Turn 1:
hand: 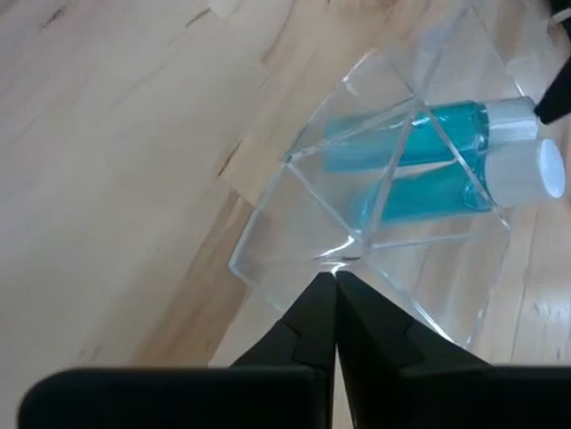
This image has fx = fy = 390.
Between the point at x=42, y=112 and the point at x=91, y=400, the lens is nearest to the point at x=91, y=400.
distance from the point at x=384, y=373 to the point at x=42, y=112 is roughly 5.3 inches
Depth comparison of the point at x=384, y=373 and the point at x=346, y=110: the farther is the point at x=346, y=110.
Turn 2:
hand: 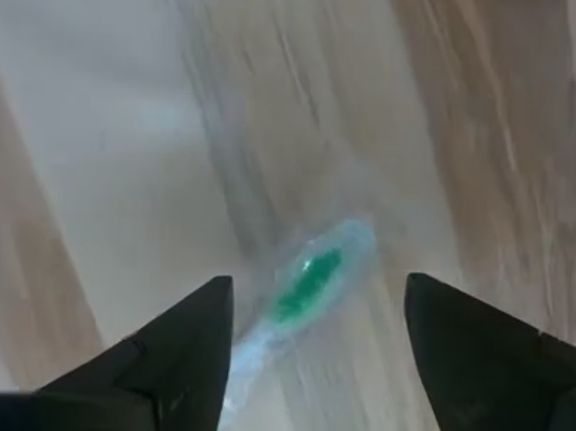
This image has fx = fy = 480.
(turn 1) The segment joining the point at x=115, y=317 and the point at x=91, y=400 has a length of 4.3 inches.
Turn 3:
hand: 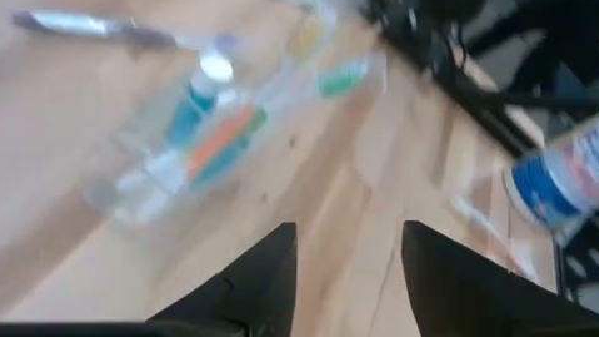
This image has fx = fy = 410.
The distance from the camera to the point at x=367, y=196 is 16.7 inches.
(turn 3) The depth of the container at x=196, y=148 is 9.5 inches.
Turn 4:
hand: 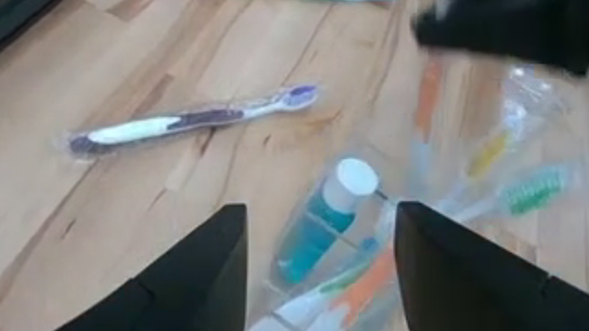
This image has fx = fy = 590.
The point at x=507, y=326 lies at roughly 2.7 inches from the camera.
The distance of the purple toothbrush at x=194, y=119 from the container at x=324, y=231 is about 5.4 inches.
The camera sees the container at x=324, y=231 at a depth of 12.5 inches.
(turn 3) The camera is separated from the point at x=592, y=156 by 19.7 inches.
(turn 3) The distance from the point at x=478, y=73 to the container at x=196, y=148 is 26.2 inches.
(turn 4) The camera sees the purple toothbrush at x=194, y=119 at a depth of 15.9 inches.
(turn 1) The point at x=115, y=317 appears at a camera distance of 5.3 inches.
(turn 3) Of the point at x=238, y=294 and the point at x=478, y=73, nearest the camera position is the point at x=238, y=294.
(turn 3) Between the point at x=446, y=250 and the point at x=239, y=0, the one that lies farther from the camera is the point at x=239, y=0.
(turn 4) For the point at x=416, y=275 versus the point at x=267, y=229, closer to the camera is the point at x=416, y=275.
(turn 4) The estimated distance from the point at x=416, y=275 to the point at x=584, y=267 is 16.9 inches.
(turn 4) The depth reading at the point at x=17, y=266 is 12.2 inches.
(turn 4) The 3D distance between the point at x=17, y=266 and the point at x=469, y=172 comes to 13.3 inches.
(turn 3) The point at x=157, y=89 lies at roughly 13.7 inches from the camera.
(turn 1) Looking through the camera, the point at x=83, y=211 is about 5.3 inches away.
